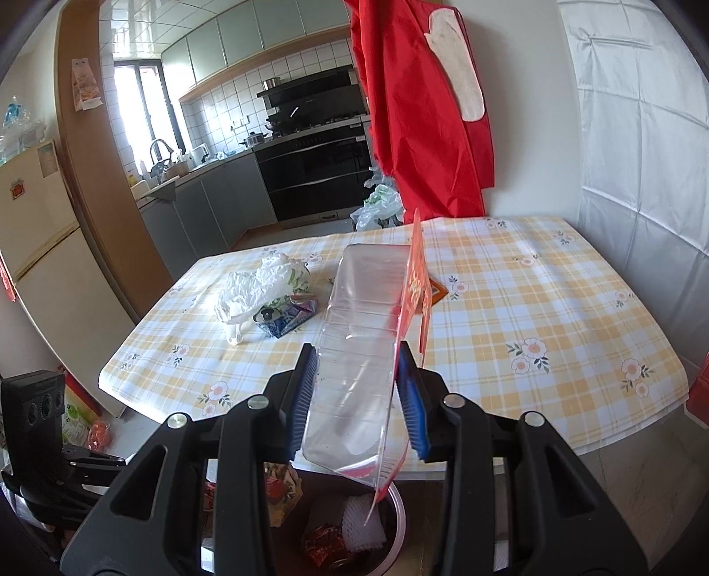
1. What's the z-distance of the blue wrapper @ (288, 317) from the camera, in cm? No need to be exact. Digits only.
48
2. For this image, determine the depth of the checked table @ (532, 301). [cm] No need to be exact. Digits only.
39
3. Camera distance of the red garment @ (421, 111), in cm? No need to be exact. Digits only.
52
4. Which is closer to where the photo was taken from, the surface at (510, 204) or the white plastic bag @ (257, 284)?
white plastic bag @ (257, 284)
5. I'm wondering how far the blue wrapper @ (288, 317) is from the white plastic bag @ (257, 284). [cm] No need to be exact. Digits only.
9
